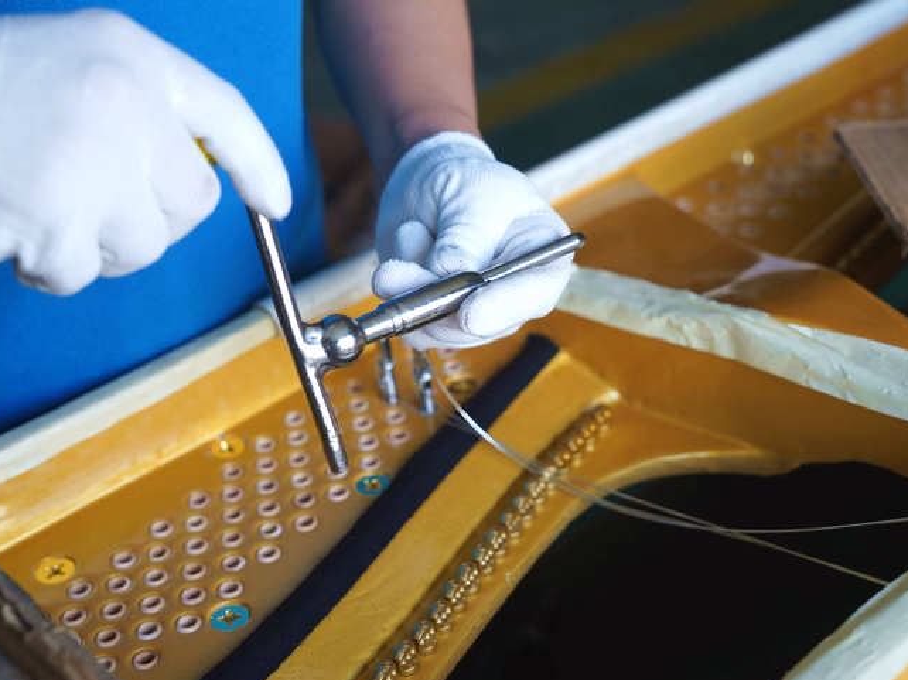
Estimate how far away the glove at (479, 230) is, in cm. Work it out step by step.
Edges: (457, 131), (457, 350)
Actual size ~ 11.1 cm
Size in pixels = 350 - 131 = 219 px
Focal length ~ 1540 px
Depth = focal length * actual size / size in pixels = 1540 * 11.1 / 219 = 78.1 cm
